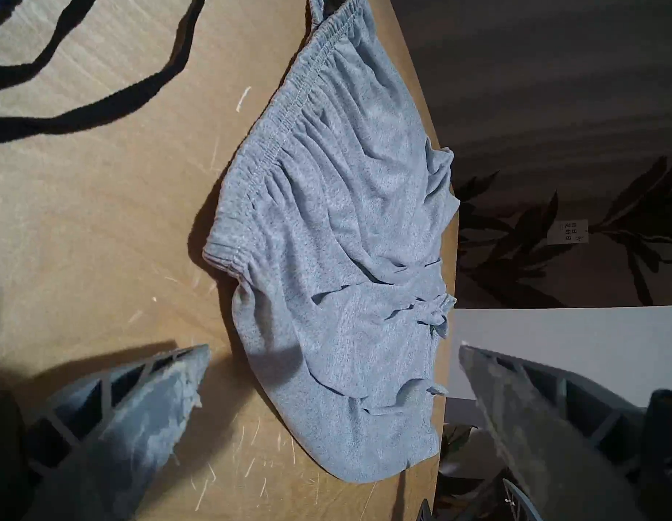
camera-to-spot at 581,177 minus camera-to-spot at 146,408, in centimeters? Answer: 109.7 cm
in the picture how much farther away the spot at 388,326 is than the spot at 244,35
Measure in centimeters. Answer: 14.1 cm
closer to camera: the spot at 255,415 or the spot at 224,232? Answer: the spot at 224,232
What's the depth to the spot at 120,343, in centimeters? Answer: 11.7 cm
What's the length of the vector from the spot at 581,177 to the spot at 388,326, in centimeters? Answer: 124.7 cm
